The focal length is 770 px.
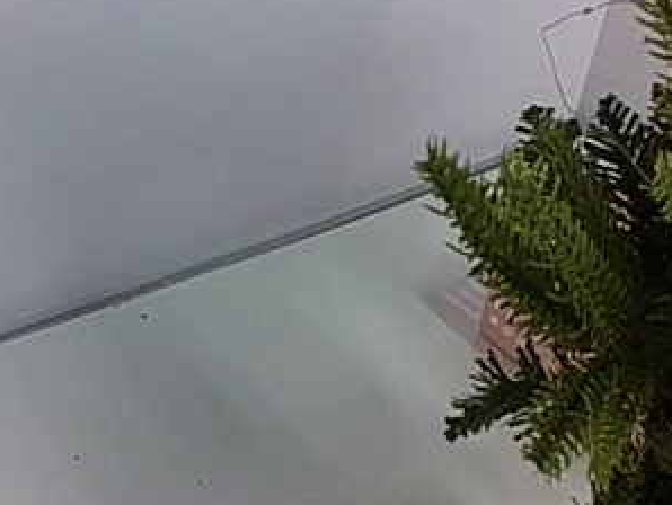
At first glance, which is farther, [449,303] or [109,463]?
[449,303]

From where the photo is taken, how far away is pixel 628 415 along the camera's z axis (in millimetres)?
194

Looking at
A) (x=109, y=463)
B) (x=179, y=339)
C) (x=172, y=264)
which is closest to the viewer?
(x=109, y=463)

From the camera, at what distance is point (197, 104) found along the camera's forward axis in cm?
55.7

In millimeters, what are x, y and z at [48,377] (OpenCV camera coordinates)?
(-199, 90, 507)

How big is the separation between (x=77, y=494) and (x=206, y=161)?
0.907 feet

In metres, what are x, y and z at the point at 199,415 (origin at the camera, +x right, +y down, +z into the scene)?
(-0.091, 0.111, 0.507)

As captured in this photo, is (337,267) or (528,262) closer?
(528,262)

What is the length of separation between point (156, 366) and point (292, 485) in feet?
0.446

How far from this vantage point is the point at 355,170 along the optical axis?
726 millimetres

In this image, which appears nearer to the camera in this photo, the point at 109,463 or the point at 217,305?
the point at 109,463

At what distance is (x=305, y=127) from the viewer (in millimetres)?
648

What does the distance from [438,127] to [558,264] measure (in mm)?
619

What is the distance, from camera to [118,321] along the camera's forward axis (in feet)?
1.855

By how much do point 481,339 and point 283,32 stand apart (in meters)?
0.286

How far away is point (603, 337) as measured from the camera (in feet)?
0.637

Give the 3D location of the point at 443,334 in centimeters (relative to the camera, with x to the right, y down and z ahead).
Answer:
(8.5, 6.5, 60.6)

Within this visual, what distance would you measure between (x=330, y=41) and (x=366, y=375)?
268 mm

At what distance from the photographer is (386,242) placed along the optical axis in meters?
0.695

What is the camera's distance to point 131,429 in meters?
0.486

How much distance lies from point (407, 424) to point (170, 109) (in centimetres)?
28.0

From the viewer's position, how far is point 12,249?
0.514m

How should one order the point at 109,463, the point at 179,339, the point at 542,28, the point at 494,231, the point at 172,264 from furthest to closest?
the point at 542,28 > the point at 172,264 > the point at 179,339 > the point at 109,463 > the point at 494,231
